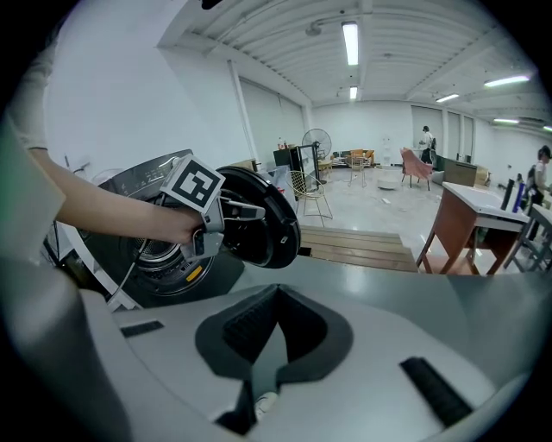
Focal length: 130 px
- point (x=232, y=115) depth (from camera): 152 cm
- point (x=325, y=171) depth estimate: 434 cm
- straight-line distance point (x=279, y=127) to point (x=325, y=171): 227 cm
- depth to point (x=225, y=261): 78 cm
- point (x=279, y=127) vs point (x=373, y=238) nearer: point (x=373, y=238)
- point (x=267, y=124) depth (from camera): 247 cm
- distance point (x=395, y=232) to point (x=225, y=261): 192 cm
